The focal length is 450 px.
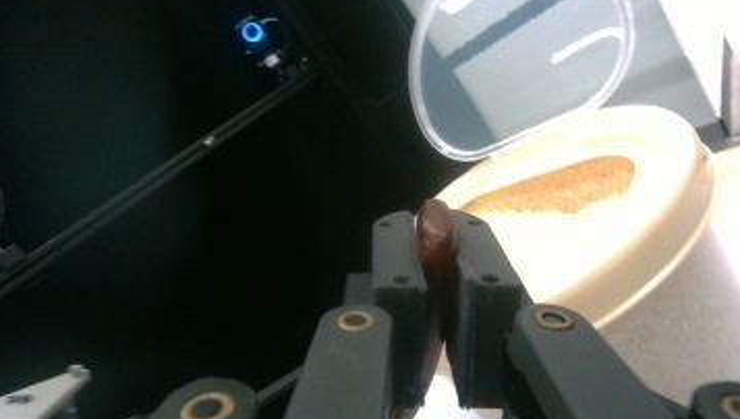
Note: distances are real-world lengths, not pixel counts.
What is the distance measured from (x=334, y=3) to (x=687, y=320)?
1.562 m

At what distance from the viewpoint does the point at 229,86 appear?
1.344 m

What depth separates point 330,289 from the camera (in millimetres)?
1385

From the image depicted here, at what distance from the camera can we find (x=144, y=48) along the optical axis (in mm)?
1225

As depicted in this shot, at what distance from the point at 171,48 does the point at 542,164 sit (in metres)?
1.253

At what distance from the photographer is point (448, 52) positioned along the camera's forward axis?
33.1 centimetres

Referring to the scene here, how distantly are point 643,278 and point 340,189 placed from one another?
1324mm

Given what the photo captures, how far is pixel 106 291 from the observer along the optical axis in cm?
103.8

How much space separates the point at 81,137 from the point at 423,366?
1224 millimetres

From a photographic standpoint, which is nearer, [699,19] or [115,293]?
[115,293]

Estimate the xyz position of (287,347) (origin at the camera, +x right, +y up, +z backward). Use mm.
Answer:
(-231, -387, -1261)

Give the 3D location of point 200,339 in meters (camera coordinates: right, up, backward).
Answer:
(-0.423, -0.325, -1.130)

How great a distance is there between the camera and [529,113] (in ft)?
0.979

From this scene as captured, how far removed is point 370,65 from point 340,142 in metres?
0.297

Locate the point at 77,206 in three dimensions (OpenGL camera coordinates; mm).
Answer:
(-660, 6, -1040)

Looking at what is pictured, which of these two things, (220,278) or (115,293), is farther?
(220,278)

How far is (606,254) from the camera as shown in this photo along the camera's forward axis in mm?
172

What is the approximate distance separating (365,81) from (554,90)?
1356 millimetres

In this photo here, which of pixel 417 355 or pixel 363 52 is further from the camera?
pixel 363 52

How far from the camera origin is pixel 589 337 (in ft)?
0.211

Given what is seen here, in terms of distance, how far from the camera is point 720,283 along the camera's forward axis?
20.1cm

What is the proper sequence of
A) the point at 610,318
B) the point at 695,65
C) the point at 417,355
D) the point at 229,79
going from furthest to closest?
the point at 695,65 → the point at 229,79 → the point at 610,318 → the point at 417,355

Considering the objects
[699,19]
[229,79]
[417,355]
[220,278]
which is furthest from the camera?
[699,19]
